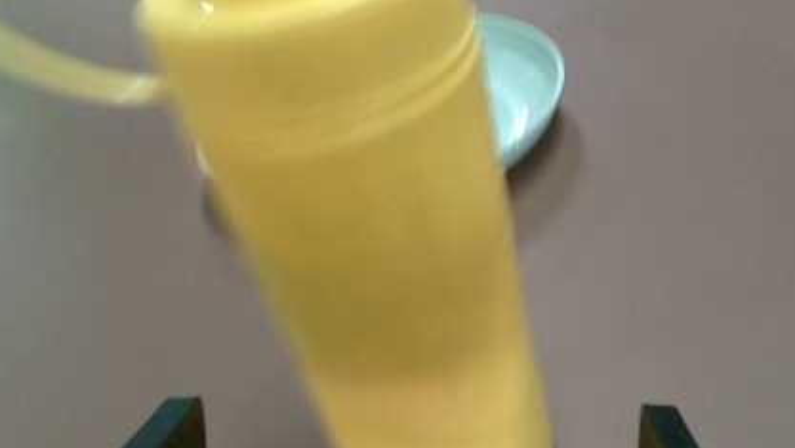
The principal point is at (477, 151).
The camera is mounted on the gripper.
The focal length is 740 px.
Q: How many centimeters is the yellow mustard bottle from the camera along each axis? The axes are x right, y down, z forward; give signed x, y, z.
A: (-2.7, -2.1, 11.9)
